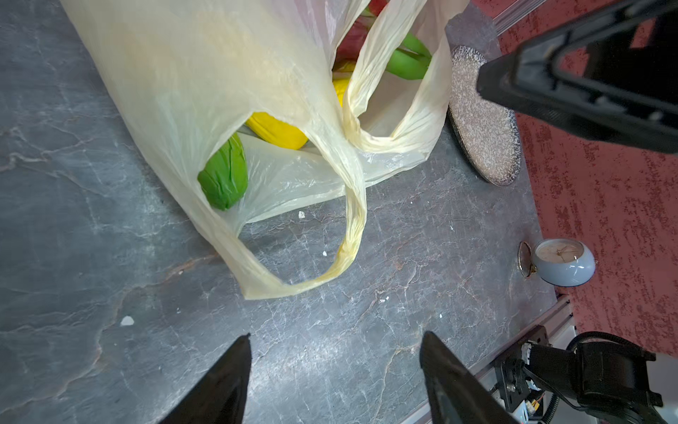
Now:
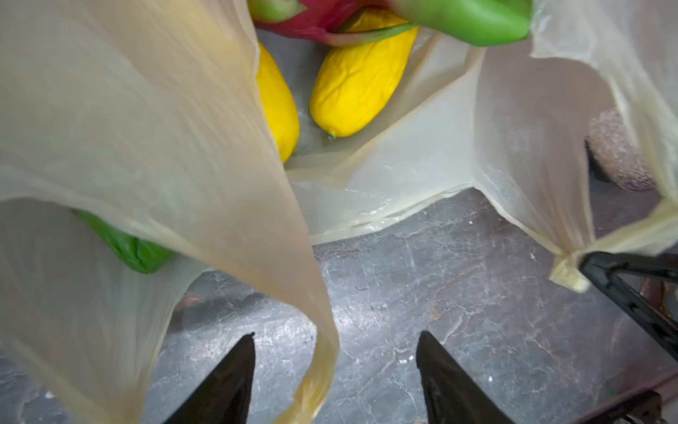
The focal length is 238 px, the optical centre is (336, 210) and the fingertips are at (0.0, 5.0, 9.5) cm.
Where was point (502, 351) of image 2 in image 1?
[445, 294]
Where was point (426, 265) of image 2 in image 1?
[388, 230]
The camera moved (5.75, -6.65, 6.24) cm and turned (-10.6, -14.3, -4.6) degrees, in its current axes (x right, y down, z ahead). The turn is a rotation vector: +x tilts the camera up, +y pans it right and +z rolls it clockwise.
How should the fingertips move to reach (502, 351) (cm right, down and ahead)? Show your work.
Match in image 1: (445, 294)
Lens distortion: small
With the camera's turn undone = (445, 294) rotated by (10.6, 14.3, 4.6) degrees = (512, 268)
Shift in y = 268 - 351 = -83 px
Pixels from centre = 268 - 210 = 58 px
Depth = (focal length * move down - pixels from centre * move ahead) / shift = (238 * (-6.65) - 58 * 6.24) / (-83) = (-1582.7 - 361.92) / (-83) = -1944.62 / (-83) = 23.4 cm
Right of the camera ≈ 16.5 cm
Down from the camera ≈ 13.0 cm
From the fingertips = (right, down, depth) - fingertips = (16.5, 13.0, 23.4) - (0.0, 5.0, 9.5) = (16.5, 8.0, 13.9) cm
Would the fingertips close on that exact spot? no
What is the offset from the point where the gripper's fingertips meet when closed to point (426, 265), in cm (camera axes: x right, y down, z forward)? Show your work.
Match in image 1: (388, 230)
Lens distortion: small
With the camera's turn undone = (388, 230) rotated by (10.6, 14.3, 4.6) degrees = (455, 193)
Shift in y = 193 - 265 = -72 px
Pixels from centre = 193 - 210 = -17 px
Depth = (focal length * move down - pixels from centre * move ahead) / shift = (238 * (-6.65) - (-17) * 6.24) / (-72) = (-1582.7 - (-106.08)) / (-72) = -1476.62 / (-72) = 20.5 cm
Right of the camera ≈ 7.8 cm
Down from the camera ≈ 4.4 cm
From the fingertips = (right, down, depth) - fingertips = (7.8, 4.4, 20.5) - (0.0, 5.0, 9.5) = (7.8, -0.6, 11.0) cm
Would the fingertips close on that exact spot? no
